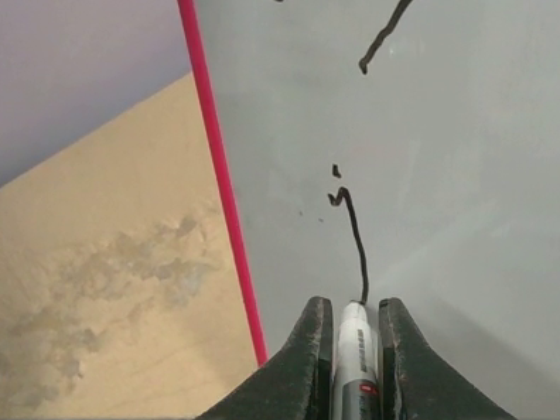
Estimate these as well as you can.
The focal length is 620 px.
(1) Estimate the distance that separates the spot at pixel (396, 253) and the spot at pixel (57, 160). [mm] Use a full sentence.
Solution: The spot at pixel (396, 253) and the spot at pixel (57, 160) sit about 443 mm from each other.
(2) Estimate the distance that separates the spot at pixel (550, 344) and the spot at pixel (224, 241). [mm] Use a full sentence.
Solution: The spot at pixel (550, 344) and the spot at pixel (224, 241) sit about 276 mm from each other.
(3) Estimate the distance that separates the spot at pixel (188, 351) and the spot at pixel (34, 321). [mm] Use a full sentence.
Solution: The spot at pixel (188, 351) and the spot at pixel (34, 321) sit about 130 mm from each other.
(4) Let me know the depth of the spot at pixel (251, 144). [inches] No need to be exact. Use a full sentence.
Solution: The z-distance from the camera to the spot at pixel (251, 144) is 8 in.
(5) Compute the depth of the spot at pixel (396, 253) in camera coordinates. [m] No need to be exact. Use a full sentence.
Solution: The spot at pixel (396, 253) appears at a camera distance of 0.19 m.
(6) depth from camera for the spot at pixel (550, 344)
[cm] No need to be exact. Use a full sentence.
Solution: Measured from the camera, the spot at pixel (550, 344) is 16 cm away.
